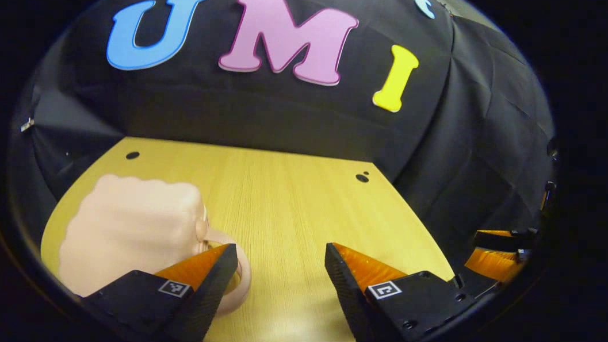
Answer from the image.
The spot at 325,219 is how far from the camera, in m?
0.477
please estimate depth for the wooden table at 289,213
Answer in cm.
46.5
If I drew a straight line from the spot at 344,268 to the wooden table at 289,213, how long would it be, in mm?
374
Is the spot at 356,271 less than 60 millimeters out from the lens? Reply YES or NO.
NO
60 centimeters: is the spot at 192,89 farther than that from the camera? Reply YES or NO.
NO
